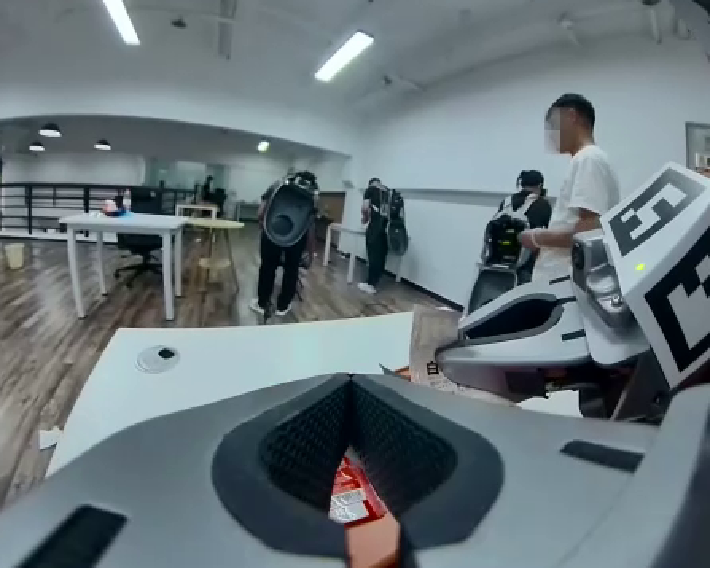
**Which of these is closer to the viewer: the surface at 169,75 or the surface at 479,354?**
the surface at 479,354

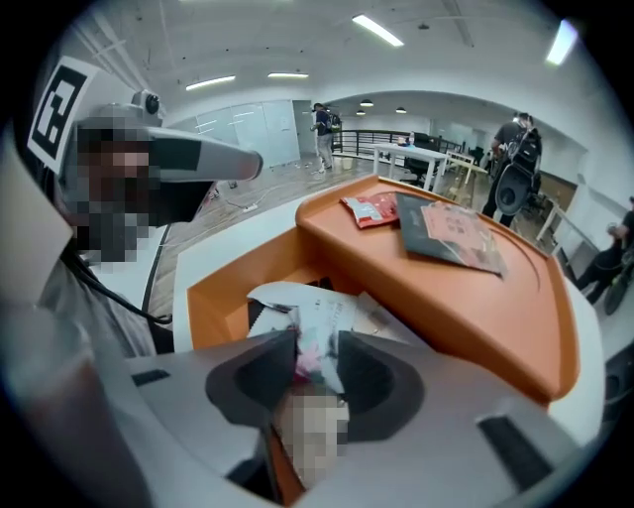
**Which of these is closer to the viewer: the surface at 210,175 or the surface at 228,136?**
the surface at 210,175

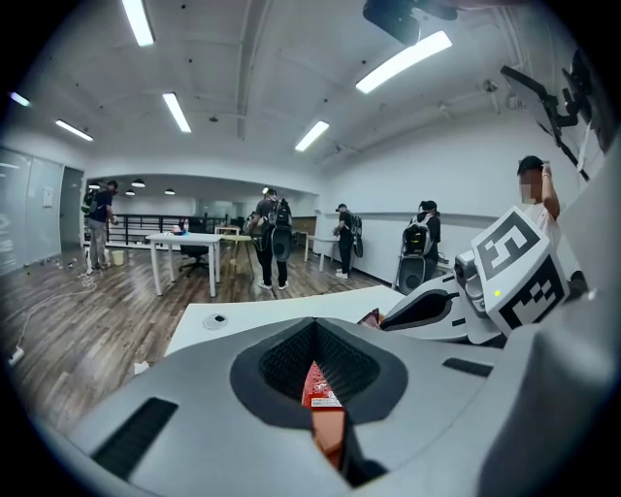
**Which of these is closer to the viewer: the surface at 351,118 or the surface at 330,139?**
the surface at 351,118

